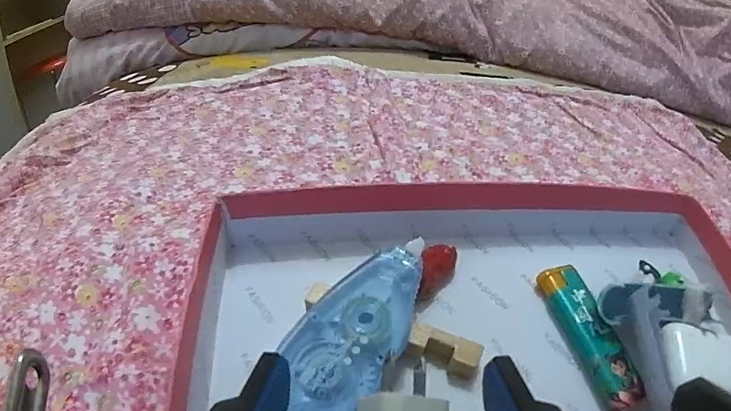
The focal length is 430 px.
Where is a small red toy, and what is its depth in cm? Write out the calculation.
Pixel: (437, 257)
Endpoints: (435, 294), (440, 244)
Apparent size = √((440 - 435)² + (294 - 244)²) = 50 px
Real size ≈ 2.3 cm
Depth = focal length × real size / apparent size = 430 × 2.3 / 50 = 19.8 cm
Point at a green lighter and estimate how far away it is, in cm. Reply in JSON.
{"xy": [614, 379], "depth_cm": 15.7}
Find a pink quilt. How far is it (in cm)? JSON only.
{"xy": [79, 235], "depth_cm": 20.4}
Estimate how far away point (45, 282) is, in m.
0.178
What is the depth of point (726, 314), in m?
0.189
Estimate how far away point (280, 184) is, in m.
0.257
